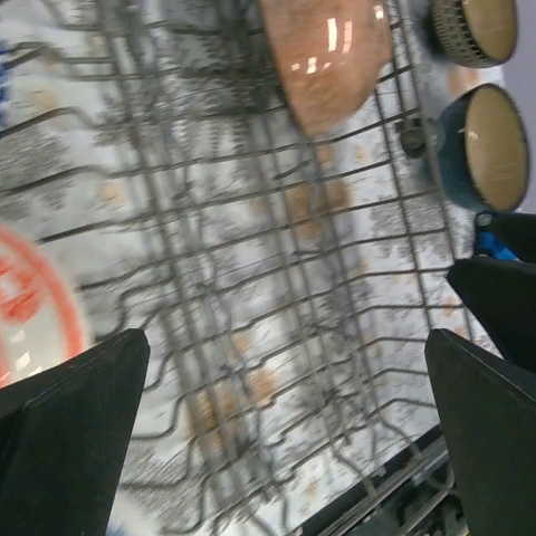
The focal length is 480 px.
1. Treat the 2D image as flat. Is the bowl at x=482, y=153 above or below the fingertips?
above
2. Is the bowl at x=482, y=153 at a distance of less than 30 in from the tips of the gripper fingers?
yes
